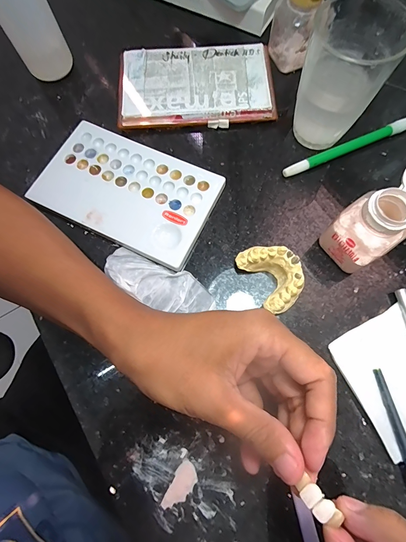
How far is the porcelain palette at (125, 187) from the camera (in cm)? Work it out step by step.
Endpoints: (56, 152), (204, 226)
Physical size ≈ 14.8 cm
Size in pixels = √((204 - 56)² + (226 - 152)²) = 165 px
Focal length ≈ 290 px
Depth = focal length × physical size / size in pixels = 290 × 14.8 / 165 = 26.0 cm
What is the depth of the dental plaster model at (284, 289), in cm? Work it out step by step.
Endpoints: (249, 248), (289, 308)
Physical size ≈ 5.7 cm
Size in pixels = √((289 - 249)² + (308 - 248)²) = 72 px
Depth = focal length × physical size / size in pixels = 290 × 5.7 / 72 = 23.0 cm
